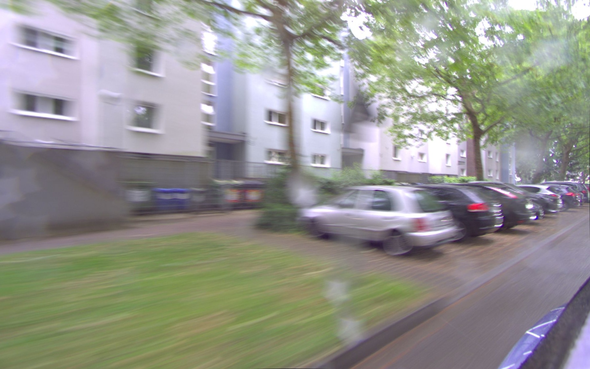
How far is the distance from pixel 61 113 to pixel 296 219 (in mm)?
15402

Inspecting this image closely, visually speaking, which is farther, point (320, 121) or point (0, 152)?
point (320, 121)

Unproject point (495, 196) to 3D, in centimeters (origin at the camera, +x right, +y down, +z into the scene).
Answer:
(529, 37, 789)

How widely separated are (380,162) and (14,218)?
83.2 feet

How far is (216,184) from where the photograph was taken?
48.3 feet

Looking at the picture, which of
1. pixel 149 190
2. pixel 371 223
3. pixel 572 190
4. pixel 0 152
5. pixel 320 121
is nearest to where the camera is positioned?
pixel 371 223

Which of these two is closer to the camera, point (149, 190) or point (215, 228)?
point (215, 228)

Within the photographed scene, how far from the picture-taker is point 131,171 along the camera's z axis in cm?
1291

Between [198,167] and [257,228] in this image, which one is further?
[198,167]

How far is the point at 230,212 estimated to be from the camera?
1354 cm

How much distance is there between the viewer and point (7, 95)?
12582 millimetres

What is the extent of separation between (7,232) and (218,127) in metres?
14.6

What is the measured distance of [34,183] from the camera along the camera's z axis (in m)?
7.88

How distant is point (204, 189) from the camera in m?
12.7

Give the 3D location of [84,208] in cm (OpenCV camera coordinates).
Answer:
(-582, 74, 859)

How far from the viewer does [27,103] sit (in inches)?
612

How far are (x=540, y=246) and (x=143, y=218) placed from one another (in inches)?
474

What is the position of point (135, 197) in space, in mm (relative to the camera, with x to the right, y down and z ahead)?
(-6185, 648, 12158)

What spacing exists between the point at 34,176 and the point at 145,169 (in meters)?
5.36

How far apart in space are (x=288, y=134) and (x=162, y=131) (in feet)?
28.2

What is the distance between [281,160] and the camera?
9.06 meters

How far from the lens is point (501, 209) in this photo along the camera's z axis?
7837mm

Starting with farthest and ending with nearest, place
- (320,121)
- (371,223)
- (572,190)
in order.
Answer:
(320,121)
(572,190)
(371,223)
